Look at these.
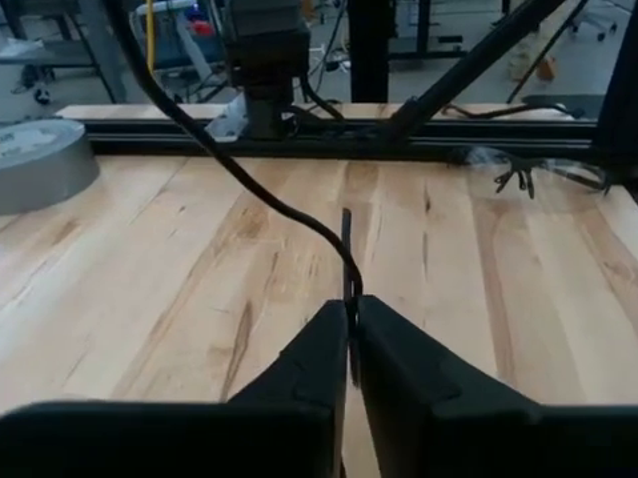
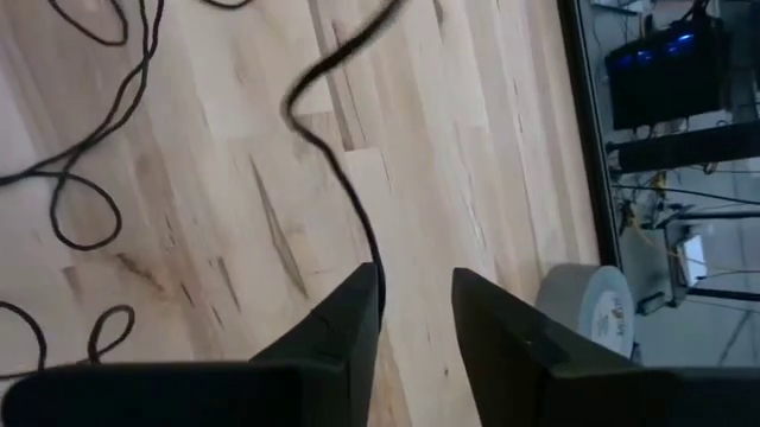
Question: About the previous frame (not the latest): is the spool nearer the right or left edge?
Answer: Left.

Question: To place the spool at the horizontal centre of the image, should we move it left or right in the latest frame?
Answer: Left.

